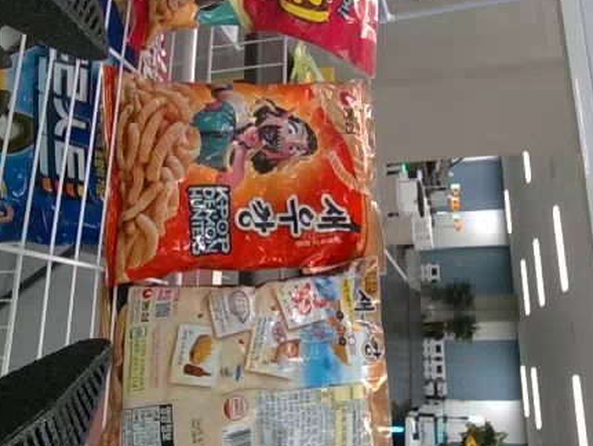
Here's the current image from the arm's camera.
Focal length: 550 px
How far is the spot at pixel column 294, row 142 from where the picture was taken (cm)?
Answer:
About 43.4 centimeters.
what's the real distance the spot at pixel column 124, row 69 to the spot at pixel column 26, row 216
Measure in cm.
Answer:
About 13.6 centimeters.
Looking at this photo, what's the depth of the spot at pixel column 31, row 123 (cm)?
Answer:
About 42.9 centimeters.
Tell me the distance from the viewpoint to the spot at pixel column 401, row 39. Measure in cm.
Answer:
About 176.1 centimeters.
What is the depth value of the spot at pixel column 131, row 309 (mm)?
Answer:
About 394 millimeters.
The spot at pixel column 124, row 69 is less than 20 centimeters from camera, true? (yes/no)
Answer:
No.
